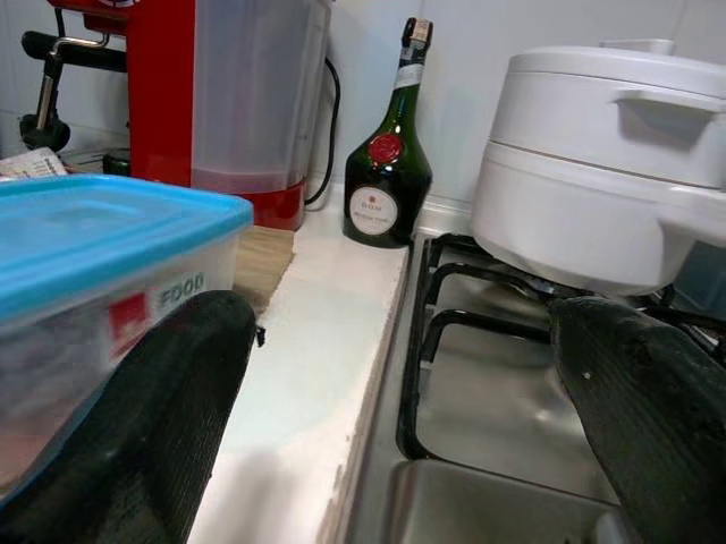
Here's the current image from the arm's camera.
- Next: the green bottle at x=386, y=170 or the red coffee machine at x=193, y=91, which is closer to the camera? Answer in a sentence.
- In the depth comparison of the green bottle at x=386, y=170 and the red coffee machine at x=193, y=91, the closer one is the red coffee machine.
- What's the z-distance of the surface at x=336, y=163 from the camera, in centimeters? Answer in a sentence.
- From the viewpoint of this photo, the surface at x=336, y=163 is 57.7 centimeters away.
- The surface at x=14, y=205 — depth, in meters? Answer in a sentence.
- The range from the camera to the surface at x=14, y=205 is 0.220 meters.
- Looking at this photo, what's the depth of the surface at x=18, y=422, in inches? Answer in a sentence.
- The distance from the camera to the surface at x=18, y=422 is 5.6 inches.
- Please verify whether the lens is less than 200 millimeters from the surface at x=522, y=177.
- no
